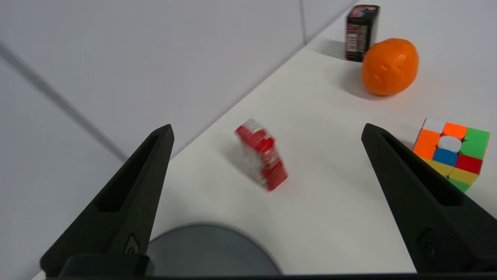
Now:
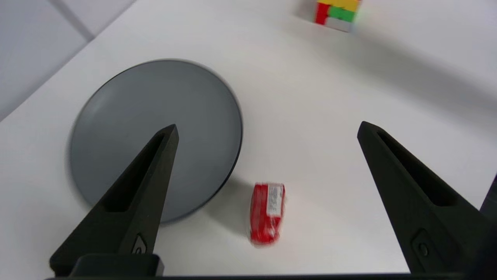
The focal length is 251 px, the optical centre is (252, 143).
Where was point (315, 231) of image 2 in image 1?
out of view
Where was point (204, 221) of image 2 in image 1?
out of view
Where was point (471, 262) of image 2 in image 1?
on the gripper
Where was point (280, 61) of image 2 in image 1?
[347, 239]
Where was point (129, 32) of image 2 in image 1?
[169, 179]
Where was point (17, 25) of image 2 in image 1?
[58, 187]
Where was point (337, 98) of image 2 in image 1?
out of view
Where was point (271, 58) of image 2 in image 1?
[334, 233]
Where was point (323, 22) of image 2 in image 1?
hidden
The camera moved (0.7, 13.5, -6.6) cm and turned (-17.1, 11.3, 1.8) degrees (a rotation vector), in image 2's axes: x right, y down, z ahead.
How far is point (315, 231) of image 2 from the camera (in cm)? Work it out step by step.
Match in image 1: out of view, so can't triangulate
Depth ≈ 28.2 cm
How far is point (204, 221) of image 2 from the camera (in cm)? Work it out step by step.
Match in image 1: out of view, so can't triangulate
Depth ≈ 29.8 cm
